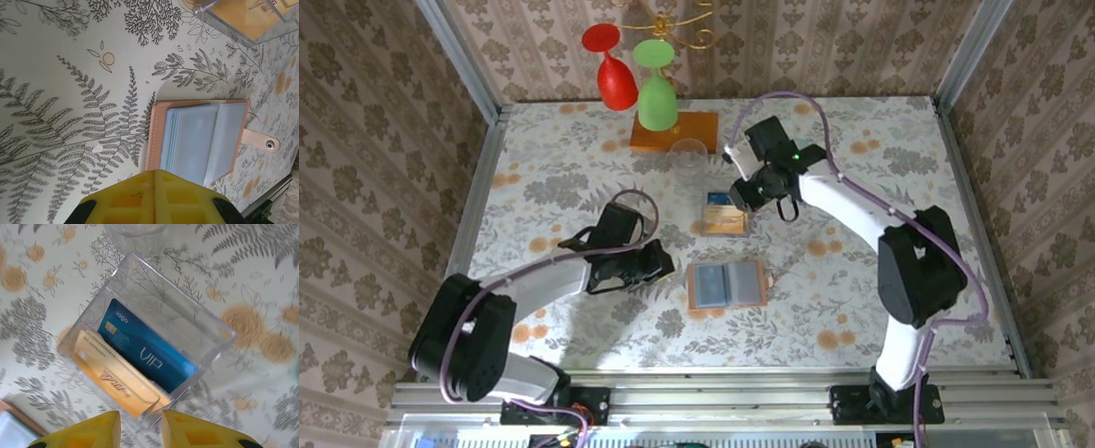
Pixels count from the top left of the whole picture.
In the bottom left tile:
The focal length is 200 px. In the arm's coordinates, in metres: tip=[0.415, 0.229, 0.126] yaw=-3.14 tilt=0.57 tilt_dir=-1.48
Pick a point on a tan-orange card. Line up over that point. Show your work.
Tan-orange card: at (112, 375)
Where the gripper would land: (144, 399)
Gap right in the picture ≈ -0.028 m
Gap up in the picture ≈ 0.020 m
Picture right, in the arm's axes = (cos(yaw), sin(yaw)) = (cos(-3.14), sin(-3.14)) = (-1.000, -0.002)
Picture up, in the arm's axes = (-sin(yaw), cos(yaw)) = (0.002, -1.000)
Move = gap right × picture right + gap up × picture up = -0.028 × (-1.000, -0.002) + 0.020 × (0.002, -1.000) = (0.028, -0.020) m
New position = tip + move = (0.415, 0.229) + (0.028, -0.020) = (0.443, 0.209) m
Length of the move = √(0.028² + (-0.020)²) = 0.034 m
Lined up already (within 0.02 m)? 0.034 ≥ 0.02, so no
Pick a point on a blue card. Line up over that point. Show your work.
Blue card: at (145, 349)
Where the gripper would land: (144, 399)
Gap right in the picture ≈ 0.001 m
Gap up in the picture ≈ 0.040 m
Picture right, in the arm's axes = (cos(yaw), sin(yaw)) = (cos(-3.14), sin(-3.14)) = (-1.000, -0.002)
Picture up, in the arm's axes = (-sin(yaw), cos(yaw)) = (0.002, -1.000)
Move = gap right × picture right + gap up × picture up = 0.001 × (-1.000, -0.002) + 0.040 × (0.002, -1.000) = (-0.001, -0.040) m
New position = tip + move = (0.415, 0.229) + (-0.001, -0.040) = (0.414, 0.189) m
Length of the move = √((-0.001)² + (-0.040)²) = 0.040 m
Lined up already (within 0.02 m)? 0.040 ≥ 0.02, so no
